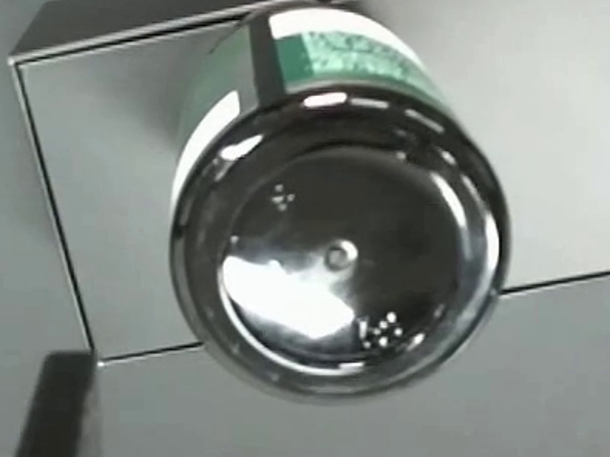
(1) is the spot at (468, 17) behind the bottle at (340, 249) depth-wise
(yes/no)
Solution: yes
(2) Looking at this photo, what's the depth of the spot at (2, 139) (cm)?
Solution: approx. 39.6 cm
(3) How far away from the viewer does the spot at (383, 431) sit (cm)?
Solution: approx. 45.5 cm
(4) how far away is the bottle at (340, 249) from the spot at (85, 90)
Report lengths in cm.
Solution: approx. 13.0 cm
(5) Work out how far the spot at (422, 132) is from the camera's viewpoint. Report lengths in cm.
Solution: approx. 20.4 cm
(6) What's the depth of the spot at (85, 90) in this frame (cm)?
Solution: approx. 31.3 cm
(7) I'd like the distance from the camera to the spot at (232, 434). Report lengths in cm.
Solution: approx. 45.1 cm
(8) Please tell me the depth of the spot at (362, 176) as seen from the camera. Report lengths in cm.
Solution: approx. 20.4 cm
